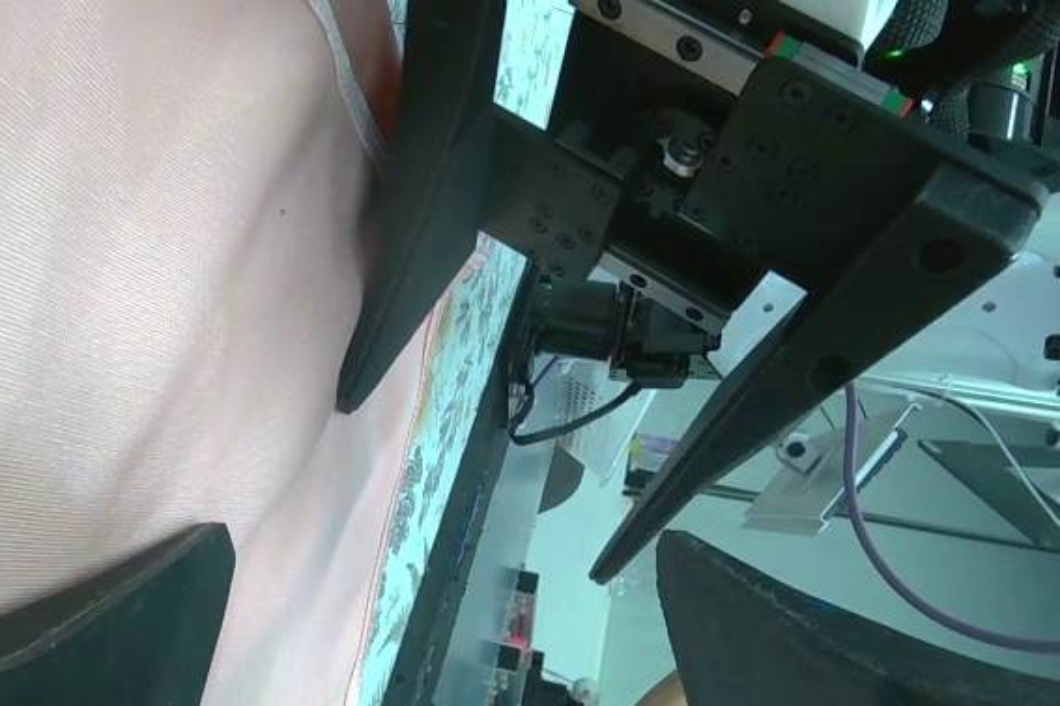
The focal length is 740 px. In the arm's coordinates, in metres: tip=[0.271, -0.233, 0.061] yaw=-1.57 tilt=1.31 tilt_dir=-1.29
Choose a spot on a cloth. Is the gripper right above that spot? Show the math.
Cloth: at (118, 187)
Spot straight below the gripper: (226, 502)
Error right in the picture ≈ -0.010 m
Error up in the picture ≈ 0.070 m
Picture right, in the arm's axes = (cos(yaw), sin(yaw)) = (cos(-1.57), sin(-1.57)) = (0.001, -1.000)
Picture up, in the arm's axes = (-sin(yaw), cos(yaw)) = (1.000, 0.001)
Move = error right × picture right + error up × picture up = -0.010 × (0.001, -1.000) + 0.070 × (1.000, 0.001) = (0.070, 0.010) m
Goal = tip + move = (0.271, -0.233) + (0.070, 0.010) = (0.341, -0.223) m
Length of the move = √(0.070² + 0.010²) = 0.071 m
Lined up (within 0.02 m)? 0.071 ≥ 0.02, so no
